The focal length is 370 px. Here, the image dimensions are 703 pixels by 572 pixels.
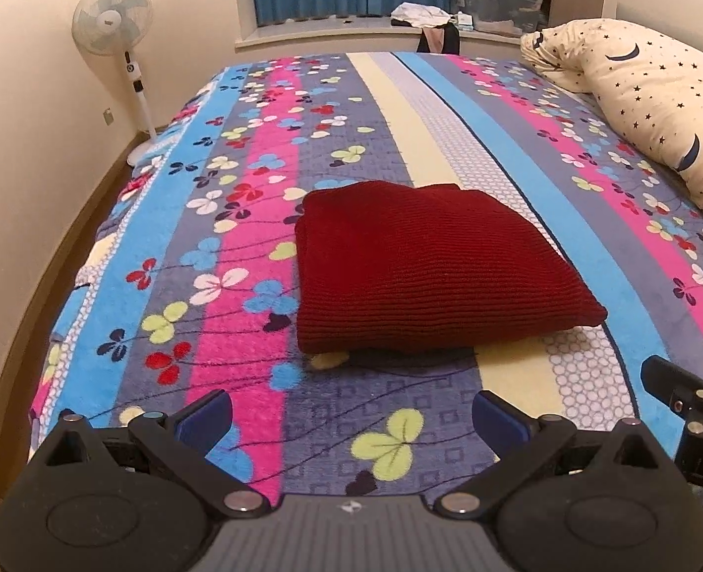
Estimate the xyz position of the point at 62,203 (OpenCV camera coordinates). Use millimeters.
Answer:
(-1325, -398, 1279)

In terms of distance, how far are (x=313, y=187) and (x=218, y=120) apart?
495 mm

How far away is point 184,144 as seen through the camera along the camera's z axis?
811 mm

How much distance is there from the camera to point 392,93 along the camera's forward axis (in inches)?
39.67

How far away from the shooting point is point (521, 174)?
26.73 inches

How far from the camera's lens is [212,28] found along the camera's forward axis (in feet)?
5.19

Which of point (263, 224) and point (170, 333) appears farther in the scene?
point (263, 224)

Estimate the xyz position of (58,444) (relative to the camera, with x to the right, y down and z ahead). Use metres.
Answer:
(-0.076, 0.039, 0.066)

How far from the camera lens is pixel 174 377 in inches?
15.09

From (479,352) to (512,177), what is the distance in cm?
43.7

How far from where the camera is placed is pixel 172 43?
156.2cm

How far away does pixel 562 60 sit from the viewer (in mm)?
1144

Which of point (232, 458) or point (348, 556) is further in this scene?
point (232, 458)

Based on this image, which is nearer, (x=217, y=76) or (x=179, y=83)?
(x=217, y=76)

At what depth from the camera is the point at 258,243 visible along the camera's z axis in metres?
0.54

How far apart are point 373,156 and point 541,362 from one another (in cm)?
51.8

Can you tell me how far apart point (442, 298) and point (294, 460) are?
21.5 centimetres

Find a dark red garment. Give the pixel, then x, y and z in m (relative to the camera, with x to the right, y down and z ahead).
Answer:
(424, 266), at (0.074, -0.020, 0.369)
